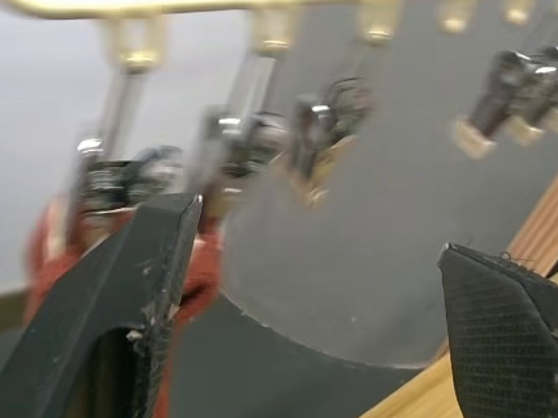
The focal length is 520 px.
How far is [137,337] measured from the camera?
0.064 meters

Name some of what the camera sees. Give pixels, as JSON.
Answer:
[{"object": "red sock", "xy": [196, 274]}]

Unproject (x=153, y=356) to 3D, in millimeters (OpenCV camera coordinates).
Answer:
(-16, 19, 65)

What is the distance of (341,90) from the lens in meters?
0.232

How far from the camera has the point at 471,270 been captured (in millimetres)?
93

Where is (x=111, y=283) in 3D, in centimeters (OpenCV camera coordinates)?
(-2.2, 1.0, 6.8)

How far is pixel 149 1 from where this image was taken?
0.505ft

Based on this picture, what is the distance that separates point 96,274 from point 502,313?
0.061 m

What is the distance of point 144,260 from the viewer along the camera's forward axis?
0.073 m

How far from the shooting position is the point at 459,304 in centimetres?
9.6

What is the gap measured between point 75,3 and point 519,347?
144 mm

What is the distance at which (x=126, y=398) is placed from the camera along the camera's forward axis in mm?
67

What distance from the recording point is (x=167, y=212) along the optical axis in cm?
8.3

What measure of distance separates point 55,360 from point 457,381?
0.068m
